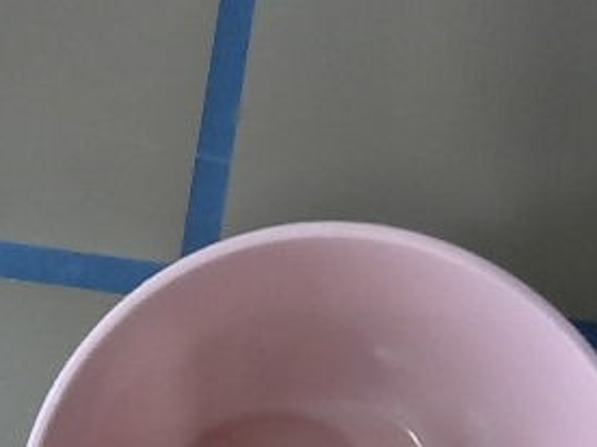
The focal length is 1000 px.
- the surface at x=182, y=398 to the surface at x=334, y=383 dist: 4.0 centimeters
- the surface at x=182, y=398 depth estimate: 24.9 centimeters
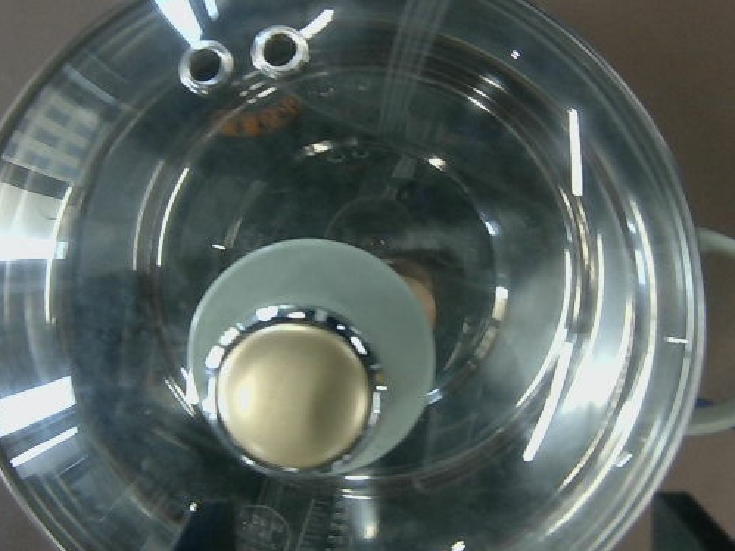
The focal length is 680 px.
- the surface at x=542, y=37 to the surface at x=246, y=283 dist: 12.0 centimeters
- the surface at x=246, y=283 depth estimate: 16.9 centimeters
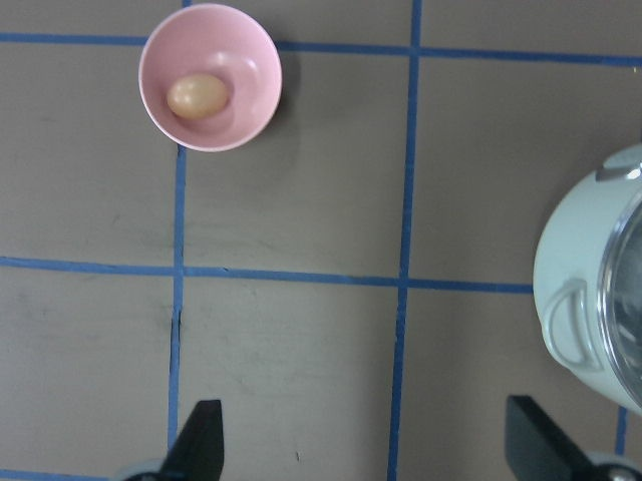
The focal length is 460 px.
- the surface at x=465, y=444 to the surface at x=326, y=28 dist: 47.0 centimeters
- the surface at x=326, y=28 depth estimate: 48.7 centimeters
